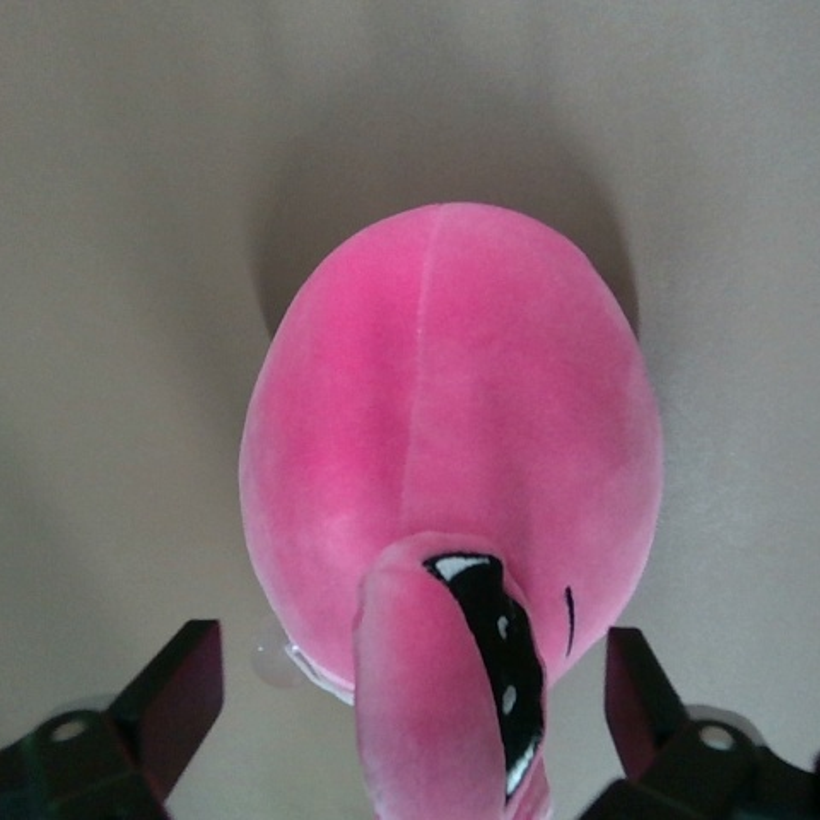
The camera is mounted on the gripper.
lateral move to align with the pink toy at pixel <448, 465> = Right by 0.9 centimeters
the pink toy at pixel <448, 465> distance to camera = 15.5 centimeters
